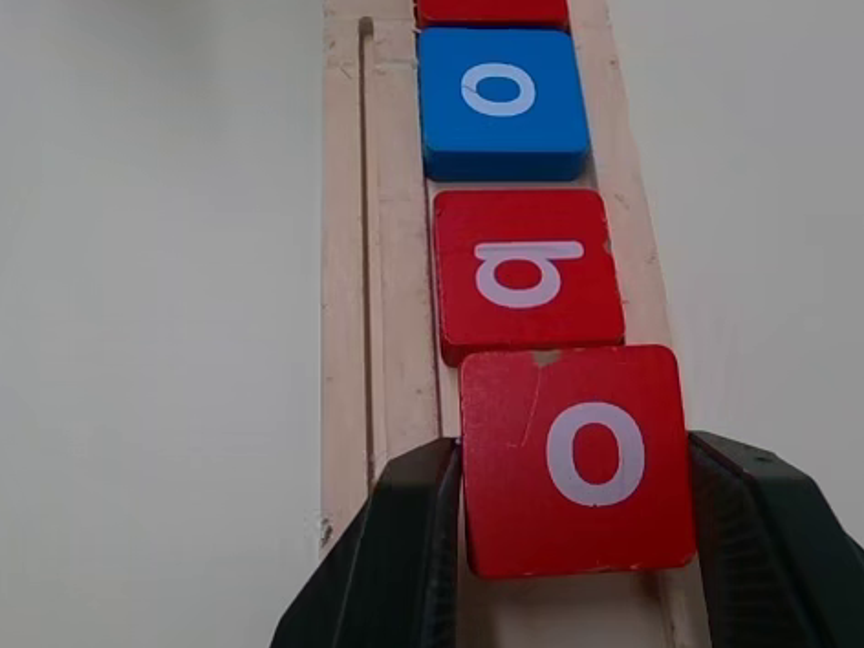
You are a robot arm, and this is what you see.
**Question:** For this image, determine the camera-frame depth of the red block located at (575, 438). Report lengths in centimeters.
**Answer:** 9.6 cm

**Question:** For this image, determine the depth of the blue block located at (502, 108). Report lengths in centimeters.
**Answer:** 13.8 cm

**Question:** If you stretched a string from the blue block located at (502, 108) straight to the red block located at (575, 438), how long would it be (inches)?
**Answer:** 2.9 in

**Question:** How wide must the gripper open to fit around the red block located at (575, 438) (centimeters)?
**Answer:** 3.0 cm

